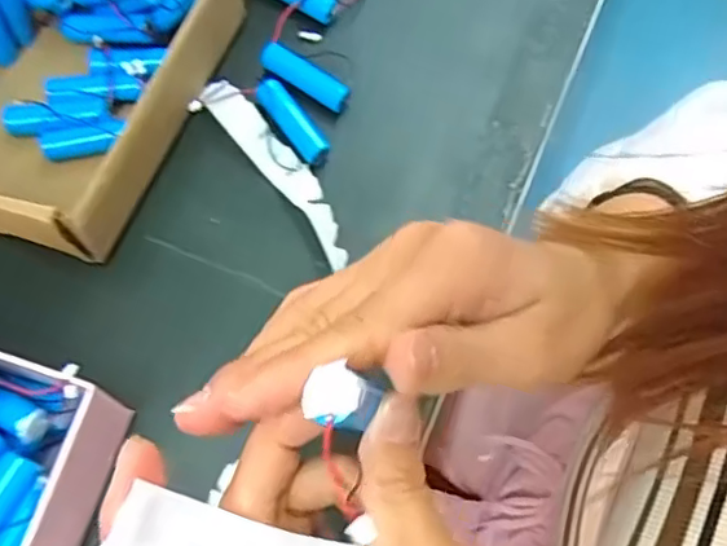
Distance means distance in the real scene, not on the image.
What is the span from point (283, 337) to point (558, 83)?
0.268 meters

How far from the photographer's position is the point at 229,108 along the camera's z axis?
0.383 meters

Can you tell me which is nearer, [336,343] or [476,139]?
[336,343]

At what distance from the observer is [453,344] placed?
0.201m

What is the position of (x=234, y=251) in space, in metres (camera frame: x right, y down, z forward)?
(-0.063, -0.011, 0.364)

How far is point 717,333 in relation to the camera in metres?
0.195

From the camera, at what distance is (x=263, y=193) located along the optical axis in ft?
1.210

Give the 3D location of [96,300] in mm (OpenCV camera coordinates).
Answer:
(-128, 13, 357)

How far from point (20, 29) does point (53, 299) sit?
0.466ft

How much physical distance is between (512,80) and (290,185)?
0.139 m

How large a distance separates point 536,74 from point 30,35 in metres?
0.270

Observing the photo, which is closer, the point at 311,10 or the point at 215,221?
the point at 215,221

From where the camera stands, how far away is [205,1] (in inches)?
14.30

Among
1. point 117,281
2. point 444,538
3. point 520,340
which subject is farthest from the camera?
point 117,281

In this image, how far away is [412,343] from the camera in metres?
0.194

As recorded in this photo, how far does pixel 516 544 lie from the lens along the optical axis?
400 millimetres

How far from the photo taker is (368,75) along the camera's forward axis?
39.2 centimetres

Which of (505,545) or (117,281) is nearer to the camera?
(117,281)

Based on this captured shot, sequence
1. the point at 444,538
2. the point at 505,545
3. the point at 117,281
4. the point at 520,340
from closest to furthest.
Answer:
the point at 444,538
the point at 520,340
the point at 117,281
the point at 505,545

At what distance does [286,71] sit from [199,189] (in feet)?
0.265

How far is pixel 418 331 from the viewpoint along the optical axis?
0.640ft

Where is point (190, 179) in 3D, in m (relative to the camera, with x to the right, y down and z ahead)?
(-0.086, -0.047, 0.369)

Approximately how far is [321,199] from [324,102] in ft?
0.181
